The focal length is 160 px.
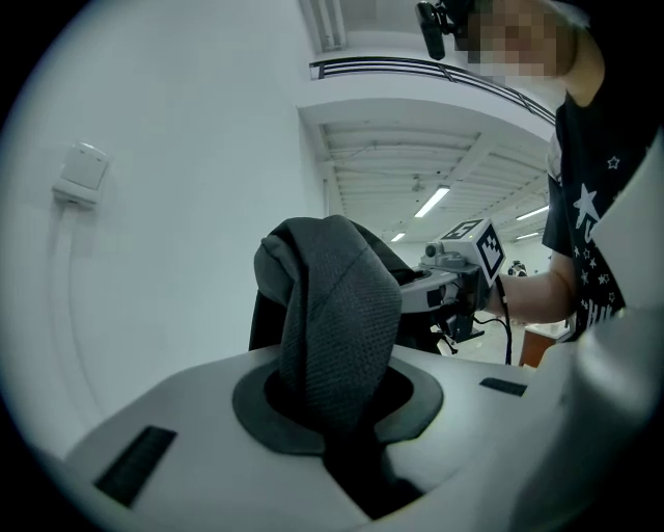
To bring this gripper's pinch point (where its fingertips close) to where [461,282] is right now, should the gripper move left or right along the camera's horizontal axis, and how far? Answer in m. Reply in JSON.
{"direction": "right", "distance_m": 0.144}

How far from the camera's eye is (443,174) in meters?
2.05

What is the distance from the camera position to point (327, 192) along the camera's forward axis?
2.17 metres

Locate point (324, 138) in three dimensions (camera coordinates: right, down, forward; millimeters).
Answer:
(-100, -1386, 1445)

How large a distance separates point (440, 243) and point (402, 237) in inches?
207.11

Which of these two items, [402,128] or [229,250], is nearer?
[229,250]

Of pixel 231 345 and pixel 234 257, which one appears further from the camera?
pixel 234 257

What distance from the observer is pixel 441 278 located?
0.16m

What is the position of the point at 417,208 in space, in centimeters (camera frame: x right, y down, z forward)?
(204.5, -137.3, 341.5)

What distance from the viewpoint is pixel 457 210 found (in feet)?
11.07

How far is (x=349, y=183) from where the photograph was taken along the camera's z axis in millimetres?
2572

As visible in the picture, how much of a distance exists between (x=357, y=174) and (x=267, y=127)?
2.02 metres

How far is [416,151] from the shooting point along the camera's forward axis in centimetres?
166.6

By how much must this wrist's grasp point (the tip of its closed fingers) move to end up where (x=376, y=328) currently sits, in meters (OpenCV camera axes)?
(0.010, -0.027, -0.049)

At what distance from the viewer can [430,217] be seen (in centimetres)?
398.6

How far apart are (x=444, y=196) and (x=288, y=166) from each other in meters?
3.40

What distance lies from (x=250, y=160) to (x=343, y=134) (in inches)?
62.15

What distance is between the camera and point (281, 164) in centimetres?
77.7

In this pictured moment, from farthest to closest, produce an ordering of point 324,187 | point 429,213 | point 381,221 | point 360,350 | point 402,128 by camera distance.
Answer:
point 381,221
point 429,213
point 324,187
point 402,128
point 360,350

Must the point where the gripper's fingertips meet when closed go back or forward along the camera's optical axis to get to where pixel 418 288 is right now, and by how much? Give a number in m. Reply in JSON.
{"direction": "forward", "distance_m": 0.045}

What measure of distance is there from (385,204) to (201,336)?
371.2cm

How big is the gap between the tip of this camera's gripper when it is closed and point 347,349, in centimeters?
5.7

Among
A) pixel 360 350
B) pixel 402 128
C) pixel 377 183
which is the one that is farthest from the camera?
pixel 377 183

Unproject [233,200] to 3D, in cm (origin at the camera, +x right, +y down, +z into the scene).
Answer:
(-32.1, -20.9, 43.5)

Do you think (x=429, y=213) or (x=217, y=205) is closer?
(x=217, y=205)

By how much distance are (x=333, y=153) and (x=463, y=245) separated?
7.338ft

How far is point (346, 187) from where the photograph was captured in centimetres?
271.6
